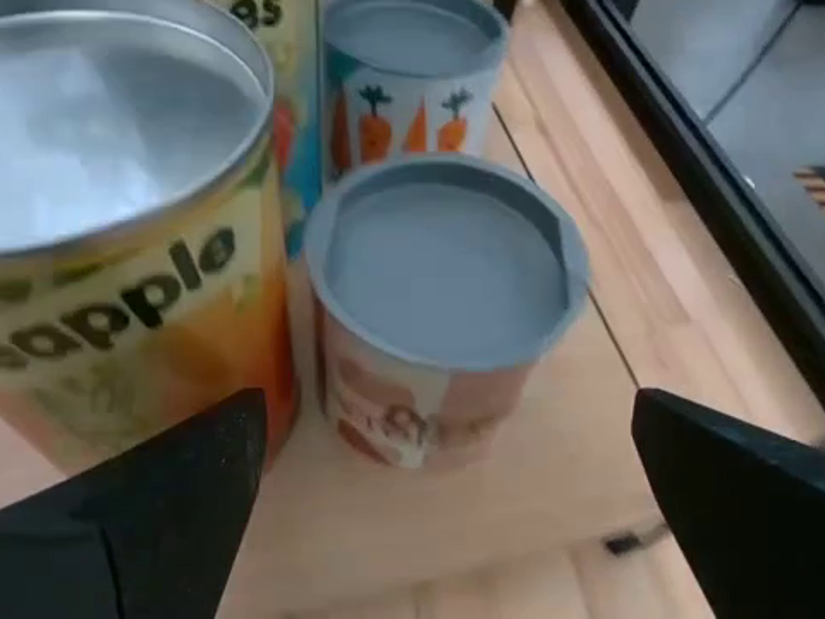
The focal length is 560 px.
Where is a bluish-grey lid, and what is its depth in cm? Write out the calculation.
Pixel: (447, 255)
Endpoints: (308, 262), (586, 262)
Apparent span = 586 − 308 = 278 px
Actual span ≈ 6.3 cm
Distance from the camera = focal length × actual span ÷ apparent span = 560 × 6.3 ÷ 278 = 12.7 cm
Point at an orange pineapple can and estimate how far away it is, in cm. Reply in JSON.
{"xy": [73, 229], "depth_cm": 7.3}
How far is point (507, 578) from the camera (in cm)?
18.3
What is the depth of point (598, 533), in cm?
15.1
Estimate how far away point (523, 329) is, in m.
0.12
